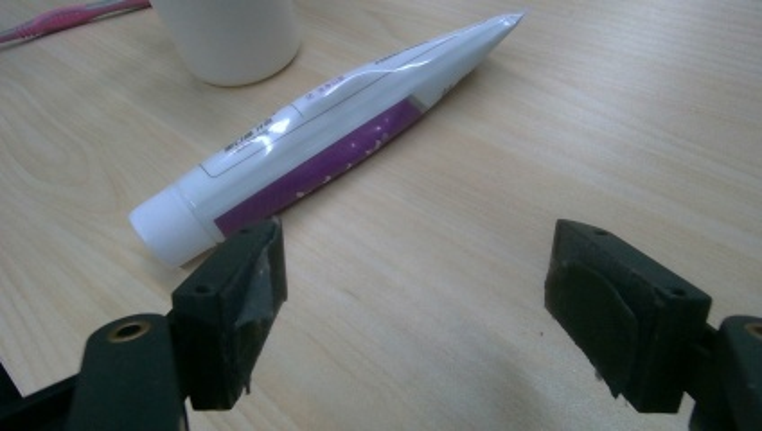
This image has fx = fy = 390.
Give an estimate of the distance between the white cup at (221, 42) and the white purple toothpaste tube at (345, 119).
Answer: 3.5 inches
